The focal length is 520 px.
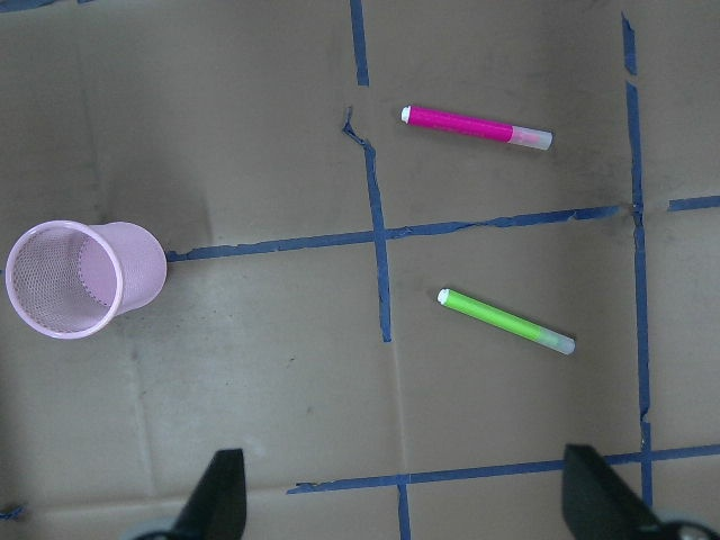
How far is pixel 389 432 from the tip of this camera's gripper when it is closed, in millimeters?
356

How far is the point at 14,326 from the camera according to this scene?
1.615 ft

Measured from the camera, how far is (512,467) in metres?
0.504

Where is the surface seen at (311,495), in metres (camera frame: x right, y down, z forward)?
(-0.054, 0.225, 0.510)

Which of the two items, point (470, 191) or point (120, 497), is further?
point (120, 497)

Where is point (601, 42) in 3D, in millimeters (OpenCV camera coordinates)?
(208, -198, 458)

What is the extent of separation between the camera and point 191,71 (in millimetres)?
465

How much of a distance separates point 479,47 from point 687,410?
393 millimetres

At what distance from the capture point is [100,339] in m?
0.493

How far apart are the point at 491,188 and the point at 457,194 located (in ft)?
0.102

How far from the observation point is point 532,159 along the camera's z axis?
471mm

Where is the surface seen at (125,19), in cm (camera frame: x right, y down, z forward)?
(-21.4, -21.9, 46.0)

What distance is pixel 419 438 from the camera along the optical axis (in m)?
0.502

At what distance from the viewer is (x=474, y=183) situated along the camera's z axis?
47.4 cm

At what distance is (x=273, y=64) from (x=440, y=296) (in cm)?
25.7

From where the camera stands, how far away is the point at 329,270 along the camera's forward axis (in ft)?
1.588

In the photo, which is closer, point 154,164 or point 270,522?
point 154,164

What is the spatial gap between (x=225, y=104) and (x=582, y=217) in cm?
34.0

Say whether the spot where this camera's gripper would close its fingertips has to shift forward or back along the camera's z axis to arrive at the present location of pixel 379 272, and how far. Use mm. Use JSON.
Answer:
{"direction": "forward", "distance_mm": 324}

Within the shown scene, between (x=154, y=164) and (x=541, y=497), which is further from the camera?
(x=541, y=497)

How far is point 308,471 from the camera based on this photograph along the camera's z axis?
507 millimetres

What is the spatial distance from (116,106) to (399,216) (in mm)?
275

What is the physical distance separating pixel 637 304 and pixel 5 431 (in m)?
0.619

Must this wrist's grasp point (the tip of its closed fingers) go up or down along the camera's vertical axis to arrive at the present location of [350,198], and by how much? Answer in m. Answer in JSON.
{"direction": "up", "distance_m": 0.122}

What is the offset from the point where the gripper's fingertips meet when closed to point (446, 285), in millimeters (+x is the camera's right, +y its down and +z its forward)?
(63, -43, 325)
